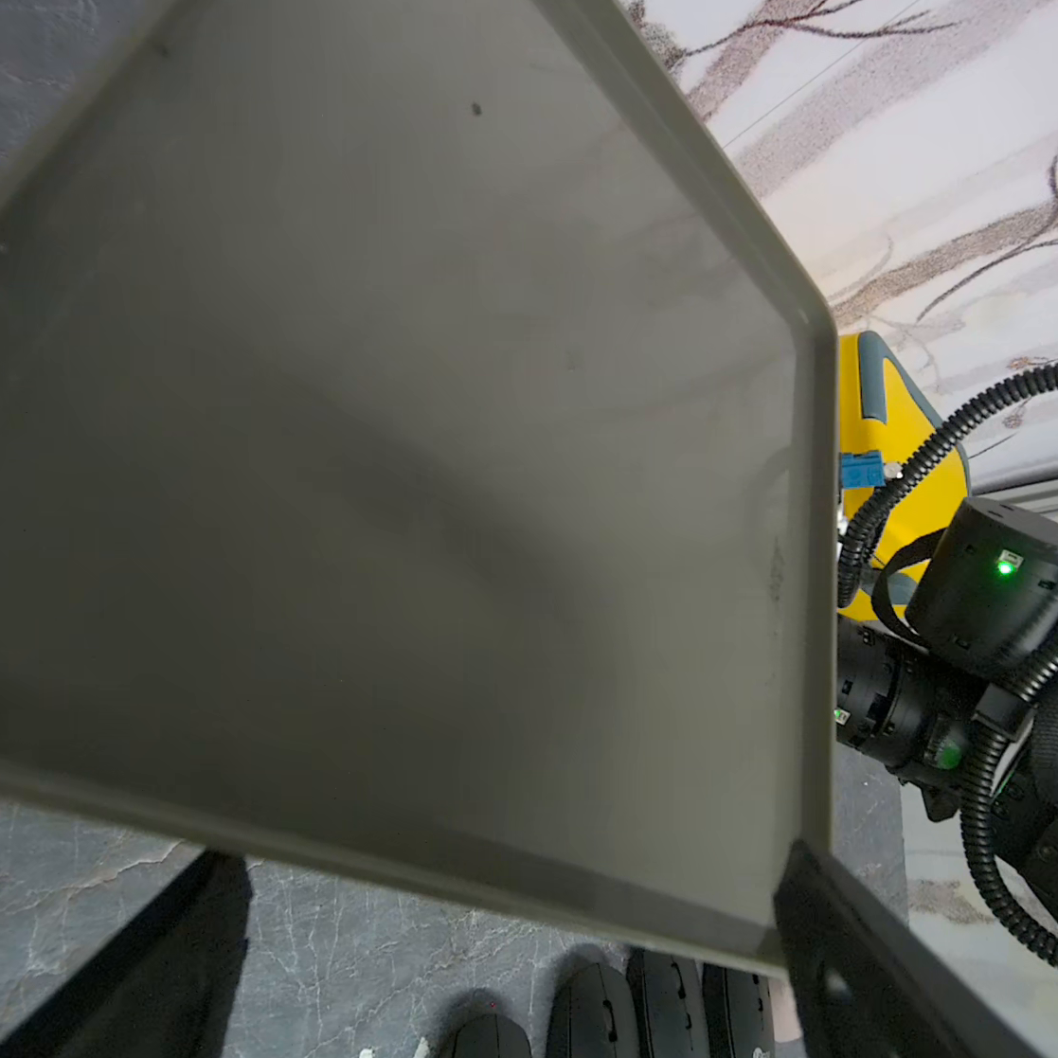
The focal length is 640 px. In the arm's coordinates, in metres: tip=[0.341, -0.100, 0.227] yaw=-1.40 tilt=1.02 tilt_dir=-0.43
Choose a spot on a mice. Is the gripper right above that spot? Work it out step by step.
Mice: pixel (484, 1050)
Going straight down, the gripper lands at: (454, 860)
Gap right in the picture ≈ 0.163 m
Gap up in the picture ≈ -0.117 m
Picture right, in the arm's axes = (cos(yaw), sin(yaw)) = (cos(-1.40), sin(-1.40)) = (0.170, -0.985)
Picture up, in the arm's axes = (-sin(yaw), cos(yaw)) = (0.985, 0.170)
Move = gap right × picture right + gap up × picture up = 0.163 × (0.170, -0.985) + (-0.117) × (0.985, 0.170) = (-0.088, -0.180) m
New position = tip + move = (0.341, -0.100) + (-0.088, -0.180) = (0.253, -0.280) m
Distance to move = √((-0.088)² + (-0.180)²) = 0.200 m
Lined up (within 0.02 m)? 0.200 ≥ 0.02, so no
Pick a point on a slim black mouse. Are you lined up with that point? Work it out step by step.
Slim black mouse: pixel (591, 1050)
Going straight down, the gripper lands at: (454, 860)
Gap right in the picture ≈ 0.234 m
Gap up in the picture ≈ -0.134 m
Picture right, in the arm's axes = (cos(yaw), sin(yaw)) = (cos(-1.40), sin(-1.40)) = (0.170, -0.985)
Picture up, in the arm's axes = (-sin(yaw), cos(yaw)) = (0.985, 0.170)
Move = gap right × picture right + gap up × picture up = 0.234 × (0.170, -0.985) + (-0.134) × (0.985, 0.170) = (-0.092, -0.253) m
New position = tip + move = (0.341, -0.100) + (-0.092, -0.253) = (0.249, -0.353) m
Distance to move = √((-0.092)² + (-0.253)²) = 0.269 m
Lined up (within 0.02 m)? 0.269 ≥ 0.02, so no
